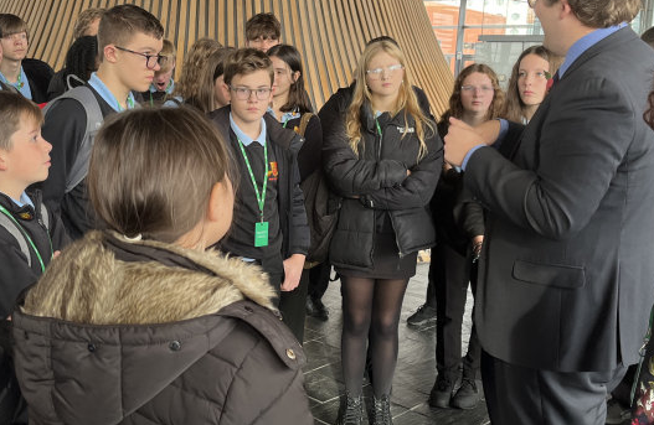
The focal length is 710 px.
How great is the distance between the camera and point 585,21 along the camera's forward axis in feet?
6.64

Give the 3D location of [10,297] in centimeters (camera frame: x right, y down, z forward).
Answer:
(-82, 22, 179)

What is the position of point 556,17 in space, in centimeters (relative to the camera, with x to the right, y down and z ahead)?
(64, -54, 205)

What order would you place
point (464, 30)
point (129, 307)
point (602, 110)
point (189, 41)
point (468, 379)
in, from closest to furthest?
point (129, 307) → point (602, 110) → point (468, 379) → point (189, 41) → point (464, 30)

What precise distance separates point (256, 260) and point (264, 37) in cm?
178

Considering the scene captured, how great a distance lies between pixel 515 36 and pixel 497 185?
38.3ft

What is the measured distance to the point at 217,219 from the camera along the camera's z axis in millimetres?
1255

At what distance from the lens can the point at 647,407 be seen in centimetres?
139

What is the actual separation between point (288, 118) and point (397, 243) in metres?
1.19

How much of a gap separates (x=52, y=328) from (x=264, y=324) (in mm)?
323

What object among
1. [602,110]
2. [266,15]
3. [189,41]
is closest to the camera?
[602,110]

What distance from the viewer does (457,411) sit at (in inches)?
139

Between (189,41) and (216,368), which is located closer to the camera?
(216,368)

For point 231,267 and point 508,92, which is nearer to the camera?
point 231,267

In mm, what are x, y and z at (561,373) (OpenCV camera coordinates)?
(656, 454, 2116)

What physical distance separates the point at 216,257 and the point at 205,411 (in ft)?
0.79

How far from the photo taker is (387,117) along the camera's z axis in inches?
125

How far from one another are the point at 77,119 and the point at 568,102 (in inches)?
68.6

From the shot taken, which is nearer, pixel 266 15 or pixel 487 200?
pixel 487 200

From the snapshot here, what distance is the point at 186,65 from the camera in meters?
4.18

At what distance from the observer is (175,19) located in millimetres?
5894

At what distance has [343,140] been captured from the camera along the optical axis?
10.2 feet

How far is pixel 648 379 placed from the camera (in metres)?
1.40
